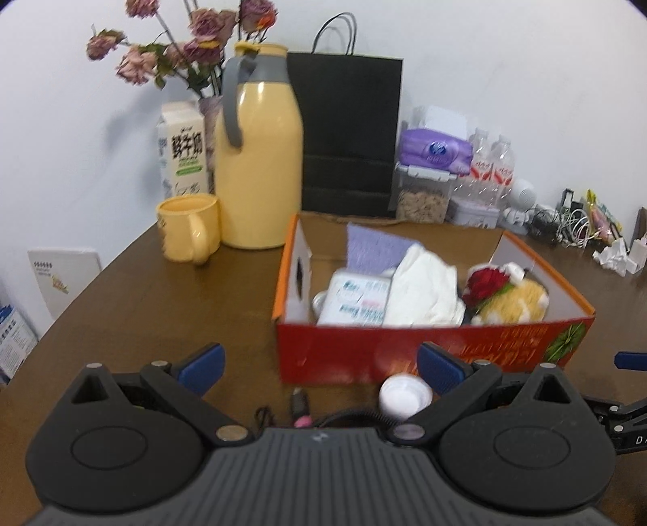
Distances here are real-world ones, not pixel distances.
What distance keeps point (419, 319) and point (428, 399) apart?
6.8cm

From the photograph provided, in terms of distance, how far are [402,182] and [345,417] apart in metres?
0.451

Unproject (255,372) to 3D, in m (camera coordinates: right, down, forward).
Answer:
(-0.058, 0.089, 0.251)

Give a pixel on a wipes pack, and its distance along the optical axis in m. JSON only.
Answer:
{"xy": [355, 302], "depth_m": 0.258}

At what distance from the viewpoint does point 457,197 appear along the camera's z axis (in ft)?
1.978

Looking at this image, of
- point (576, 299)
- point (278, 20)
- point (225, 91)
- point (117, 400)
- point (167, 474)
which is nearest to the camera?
point (167, 474)

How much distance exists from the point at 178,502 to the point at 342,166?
21.90 inches

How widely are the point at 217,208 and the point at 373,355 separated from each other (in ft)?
1.084

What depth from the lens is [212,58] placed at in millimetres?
376

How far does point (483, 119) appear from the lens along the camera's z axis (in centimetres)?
57.2

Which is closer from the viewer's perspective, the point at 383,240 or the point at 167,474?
the point at 167,474

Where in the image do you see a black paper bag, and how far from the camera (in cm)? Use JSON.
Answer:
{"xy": [347, 134], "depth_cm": 51.0}

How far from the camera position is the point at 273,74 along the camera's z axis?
14.24 inches

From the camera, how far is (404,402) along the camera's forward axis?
212mm

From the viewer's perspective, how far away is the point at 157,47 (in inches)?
14.88

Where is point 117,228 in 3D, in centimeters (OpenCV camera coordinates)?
(-57.9, -11.9, 71.0)

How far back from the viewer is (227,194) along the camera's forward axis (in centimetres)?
42.1

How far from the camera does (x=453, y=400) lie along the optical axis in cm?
7.2

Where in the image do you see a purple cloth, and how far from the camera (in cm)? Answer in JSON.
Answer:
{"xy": [375, 247], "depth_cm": 33.2}

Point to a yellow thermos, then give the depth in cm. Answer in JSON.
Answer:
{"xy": [263, 162], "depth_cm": 39.8}

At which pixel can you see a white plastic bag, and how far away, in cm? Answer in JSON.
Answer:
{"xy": [424, 291], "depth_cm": 26.4}

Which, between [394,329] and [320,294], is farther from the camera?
[320,294]
